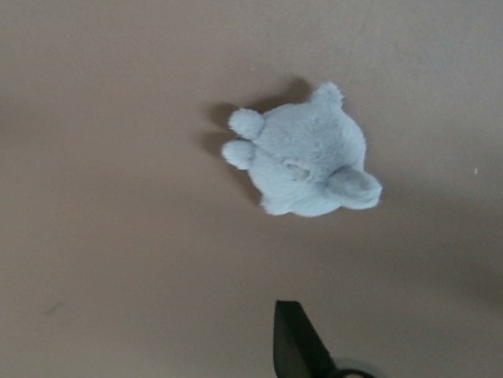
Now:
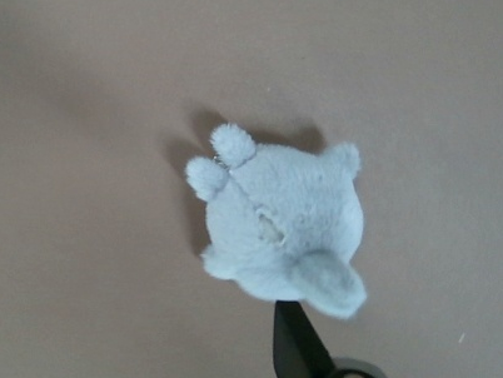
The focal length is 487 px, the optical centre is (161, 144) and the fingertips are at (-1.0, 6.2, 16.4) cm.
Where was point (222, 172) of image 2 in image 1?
[248, 145]
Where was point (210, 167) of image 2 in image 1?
[239, 146]
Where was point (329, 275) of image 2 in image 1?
[350, 185]
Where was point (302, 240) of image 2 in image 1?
[323, 168]
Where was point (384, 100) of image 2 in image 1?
[339, 35]
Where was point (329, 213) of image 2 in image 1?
[333, 141]
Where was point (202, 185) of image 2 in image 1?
[238, 161]
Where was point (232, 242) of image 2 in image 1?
[277, 190]
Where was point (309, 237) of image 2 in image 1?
[327, 164]
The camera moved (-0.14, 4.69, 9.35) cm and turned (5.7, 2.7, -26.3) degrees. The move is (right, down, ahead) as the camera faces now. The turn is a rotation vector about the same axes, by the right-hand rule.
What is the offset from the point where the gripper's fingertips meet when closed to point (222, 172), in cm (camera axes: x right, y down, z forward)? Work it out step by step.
In image 1: (248, 145)
Lens distortion: small
With the camera's turn undone = (248, 145) rotated by (-5.7, -2.7, 26.3) degrees = (206, 225)
Disparity in y = 225 - 172 = 53 px
Pixels from centre = 225 - 144 = 81 px
Depth = (focal length * move down - pixels from centre * move ahead) / disparity = (487 * 4.69 - 81 * 9.35) / 53 = (2284.03 - 757.35) / 53 = 1526.68 / 53 = 28.8 cm
Right of the camera = (x - centre x) * depth / focal length = (222 - 161) * 28.8 / 487 = 3.6 cm
Down from the camera = (y - centre y) * depth / focal length = (172 - 144) * 28.8 / 487 = 1.7 cm
From the fingertips = (right, down, depth) - fingertips = (3.6, 1.7, 28.8) - (-1.0, 6.2, 16.4) = (4.6, -4.5, 12.4) cm
Would the fingertips close on that exact spot? no
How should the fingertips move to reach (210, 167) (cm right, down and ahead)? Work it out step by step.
In image 1: (239, 146)
Lens distortion: small
With the camera's turn undone = (239, 146) rotated by (-5.7, -2.7, 26.3) degrees = (197, 222)
Disparity in y = 222 - 167 = 55 px
Pixels from centre = 222 - 144 = 78 px
Depth = (focal length * move down - pixels from centre * move ahead) / disparity = (487 * 4.69 - 78 * 9.35) / 55 = (2284.03 - 729.3) / 55 = 1554.73 / 55 = 28.3 cm
Right of the camera = (x - centre x) * depth / focal length = (210 - 161) * 28.3 / 487 = 2.8 cm
Down from the camera = (y - centre y) * depth / focal length = (167 - 144) * 28.3 / 487 = 1.3 cm
From the fingertips = (right, down, depth) - fingertips = (2.8, 1.3, 28.3) - (-1.0, 6.2, 16.4) = (3.8, -4.9, 11.9) cm
Would the fingertips close on that exact spot? no
